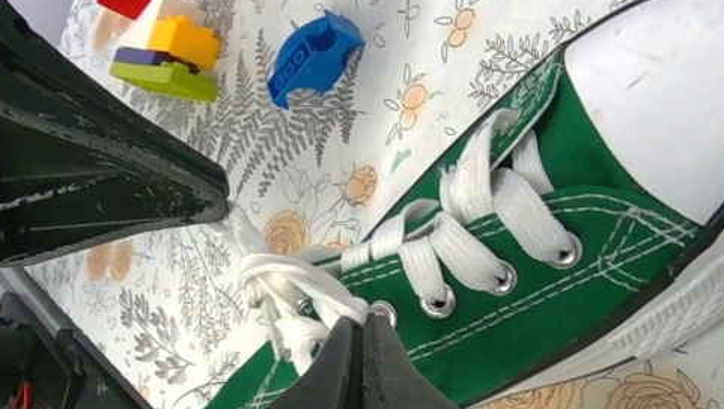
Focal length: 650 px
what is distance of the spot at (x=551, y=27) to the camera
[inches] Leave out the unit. 9.3
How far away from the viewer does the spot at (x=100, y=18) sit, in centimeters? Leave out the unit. 59.5
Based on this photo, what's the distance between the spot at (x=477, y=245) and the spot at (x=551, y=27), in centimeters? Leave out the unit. 11.3
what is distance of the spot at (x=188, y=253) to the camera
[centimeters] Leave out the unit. 37.9
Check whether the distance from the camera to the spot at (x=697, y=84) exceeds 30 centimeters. Nope.
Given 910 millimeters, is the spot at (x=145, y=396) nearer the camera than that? Yep.
